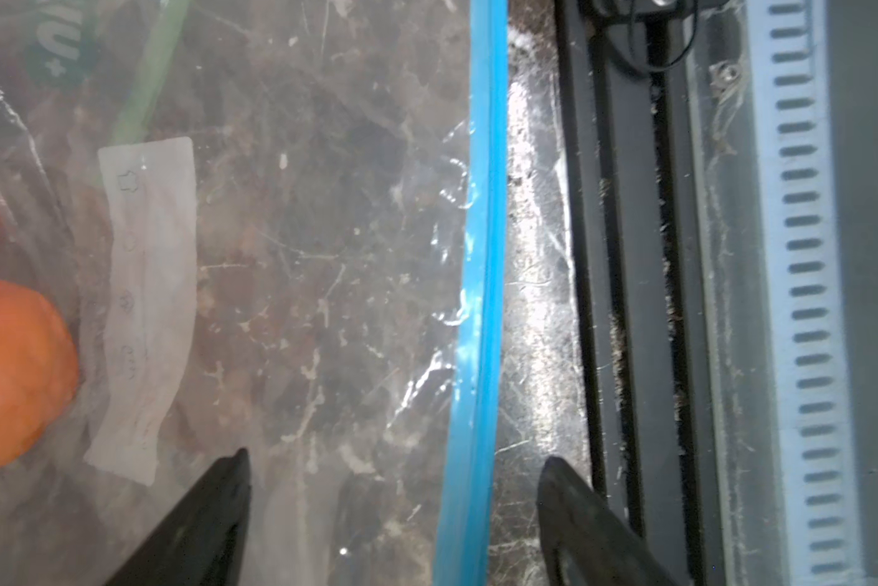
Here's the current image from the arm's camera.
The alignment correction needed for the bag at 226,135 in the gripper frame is 8cm to the left and 4cm up.
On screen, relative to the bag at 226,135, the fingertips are lower.
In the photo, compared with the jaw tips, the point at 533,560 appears lower.
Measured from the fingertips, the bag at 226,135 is 17cm away.
